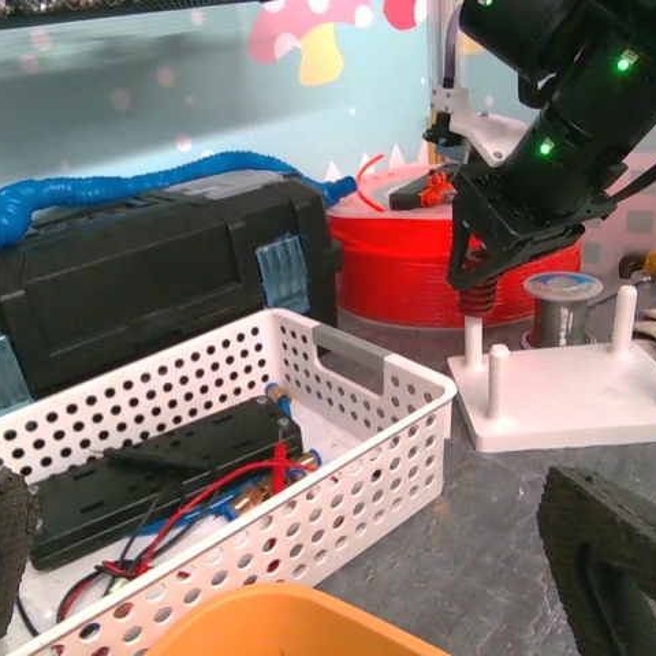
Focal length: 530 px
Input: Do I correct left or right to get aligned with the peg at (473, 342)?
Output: right
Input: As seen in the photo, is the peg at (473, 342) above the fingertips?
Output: yes
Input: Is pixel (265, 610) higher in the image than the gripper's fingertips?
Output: no
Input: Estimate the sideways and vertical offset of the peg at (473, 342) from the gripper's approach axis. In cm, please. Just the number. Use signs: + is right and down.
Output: (16, 14)
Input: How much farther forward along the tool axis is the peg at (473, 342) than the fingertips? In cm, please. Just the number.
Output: 35
